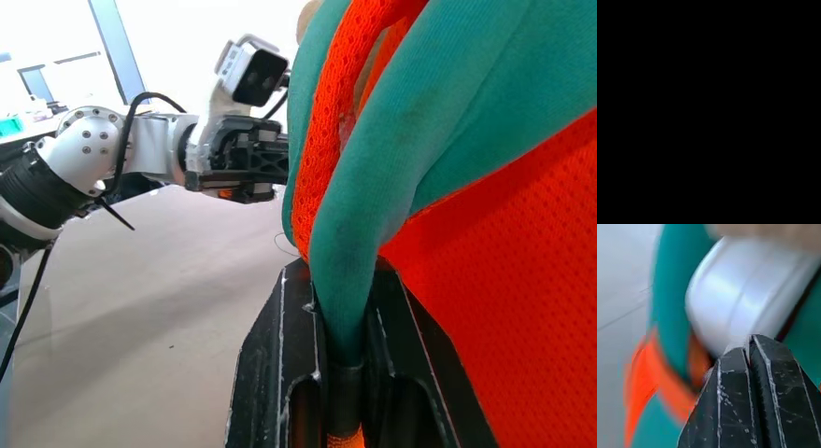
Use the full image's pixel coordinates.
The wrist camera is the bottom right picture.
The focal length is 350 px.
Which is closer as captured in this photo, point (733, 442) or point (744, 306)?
point (733, 442)

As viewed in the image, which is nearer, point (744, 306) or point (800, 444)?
point (800, 444)

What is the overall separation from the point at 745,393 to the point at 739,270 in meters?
0.04

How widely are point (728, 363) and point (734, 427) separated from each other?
1.8 cm

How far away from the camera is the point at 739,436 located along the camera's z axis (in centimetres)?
6.0

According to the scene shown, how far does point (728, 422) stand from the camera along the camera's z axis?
0.205 feet

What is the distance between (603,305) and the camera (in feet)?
1.10

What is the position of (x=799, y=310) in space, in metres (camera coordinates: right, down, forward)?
(0.028, -0.008, 0.107)

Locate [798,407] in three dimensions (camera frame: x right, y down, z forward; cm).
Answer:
(1.6, 1.3, 6.4)

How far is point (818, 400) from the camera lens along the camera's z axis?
6.7 cm

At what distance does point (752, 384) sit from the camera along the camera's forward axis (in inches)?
2.83

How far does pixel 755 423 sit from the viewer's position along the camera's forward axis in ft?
0.21

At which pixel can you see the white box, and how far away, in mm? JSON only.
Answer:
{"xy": [745, 295], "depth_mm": 100}

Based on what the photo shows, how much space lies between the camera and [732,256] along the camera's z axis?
10.1 cm

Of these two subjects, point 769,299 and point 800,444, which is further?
point 769,299

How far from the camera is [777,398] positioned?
66 mm
